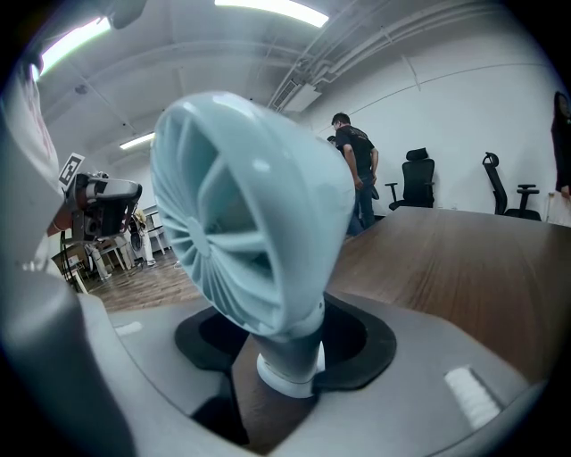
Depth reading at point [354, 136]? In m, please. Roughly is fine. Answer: 1.2
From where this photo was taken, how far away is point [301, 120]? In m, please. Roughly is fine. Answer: 3.4
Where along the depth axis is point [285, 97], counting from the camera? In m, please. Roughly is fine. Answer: 2.3
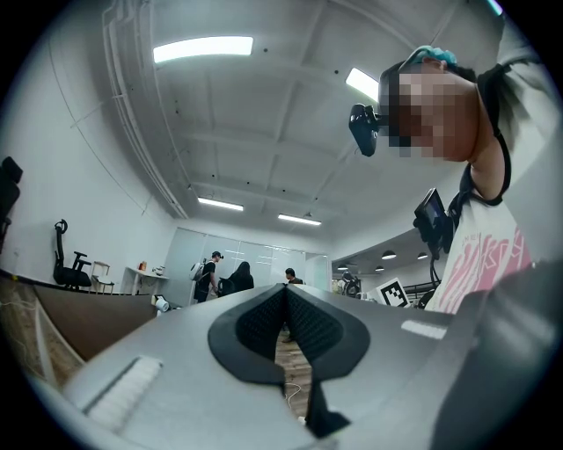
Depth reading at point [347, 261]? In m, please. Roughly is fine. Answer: 6.1
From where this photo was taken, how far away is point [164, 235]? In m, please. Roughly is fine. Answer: 3.2
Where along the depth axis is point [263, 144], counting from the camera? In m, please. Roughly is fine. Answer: 2.5
